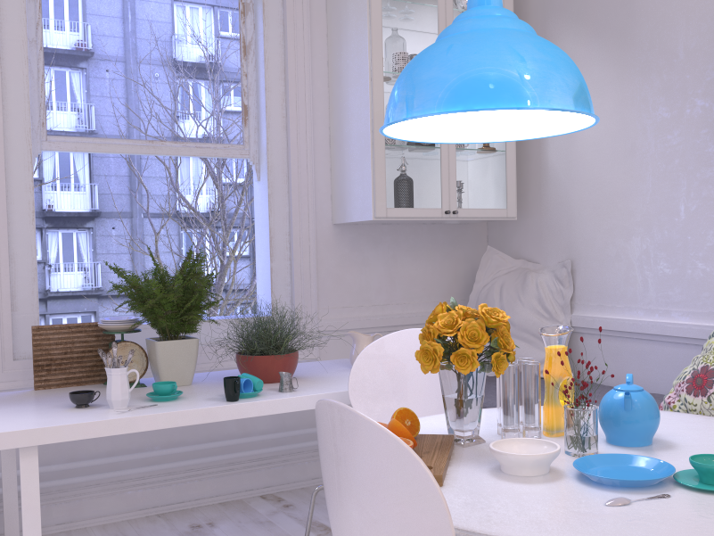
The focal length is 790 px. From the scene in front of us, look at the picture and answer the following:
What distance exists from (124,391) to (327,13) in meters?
2.16

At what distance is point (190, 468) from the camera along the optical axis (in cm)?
349

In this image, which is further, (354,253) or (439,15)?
(354,253)

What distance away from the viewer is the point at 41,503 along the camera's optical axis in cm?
318

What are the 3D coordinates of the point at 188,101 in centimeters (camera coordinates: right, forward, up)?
(-77, 364, 76)

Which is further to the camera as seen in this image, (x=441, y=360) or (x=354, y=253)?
(x=354, y=253)

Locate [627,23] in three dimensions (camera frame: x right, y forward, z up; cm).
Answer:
(116, 342, 105)

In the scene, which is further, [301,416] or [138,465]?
[301,416]

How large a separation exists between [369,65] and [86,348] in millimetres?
1681

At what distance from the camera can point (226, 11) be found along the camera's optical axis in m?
3.72

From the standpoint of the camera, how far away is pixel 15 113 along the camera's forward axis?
10.4 feet

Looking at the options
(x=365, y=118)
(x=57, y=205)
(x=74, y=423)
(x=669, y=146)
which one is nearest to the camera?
(x=74, y=423)

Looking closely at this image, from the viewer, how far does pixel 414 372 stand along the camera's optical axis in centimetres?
256

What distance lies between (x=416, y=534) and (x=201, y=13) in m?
3.02

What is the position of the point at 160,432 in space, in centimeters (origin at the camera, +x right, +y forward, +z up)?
(-86, 343, -72)

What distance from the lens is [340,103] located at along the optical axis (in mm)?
3722

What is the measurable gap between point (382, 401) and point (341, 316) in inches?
51.8

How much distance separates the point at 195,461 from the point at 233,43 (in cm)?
193

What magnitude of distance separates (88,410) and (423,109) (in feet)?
4.68

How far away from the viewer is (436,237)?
412cm

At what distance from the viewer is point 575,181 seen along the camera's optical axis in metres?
3.71

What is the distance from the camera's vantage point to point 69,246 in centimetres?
643

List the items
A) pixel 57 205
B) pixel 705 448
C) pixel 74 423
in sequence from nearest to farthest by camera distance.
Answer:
pixel 705 448 < pixel 74 423 < pixel 57 205
